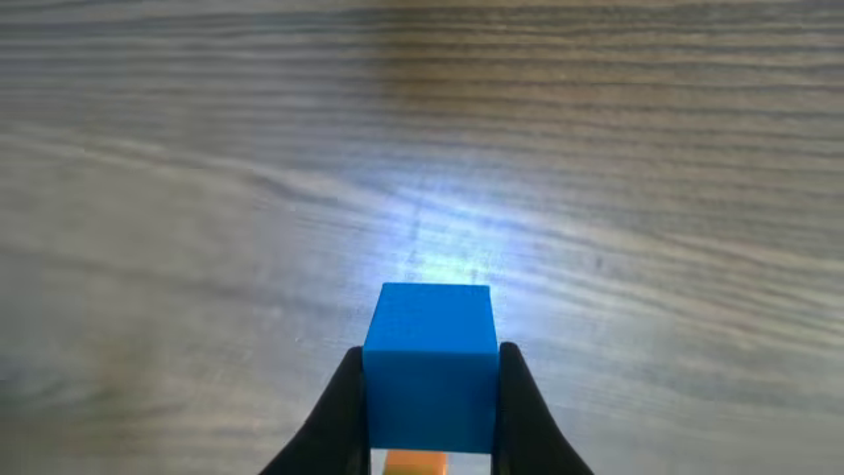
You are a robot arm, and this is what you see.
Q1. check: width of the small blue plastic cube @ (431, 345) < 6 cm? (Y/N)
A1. Y

